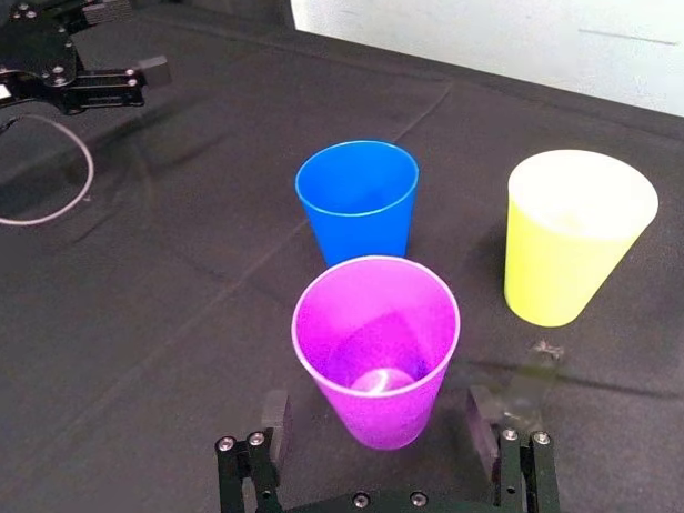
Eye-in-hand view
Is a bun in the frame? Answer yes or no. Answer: no
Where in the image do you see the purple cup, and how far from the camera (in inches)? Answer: <376, 346>, 8.8 inches
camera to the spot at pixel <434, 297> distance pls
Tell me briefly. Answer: Somewhere near 7.1 inches.
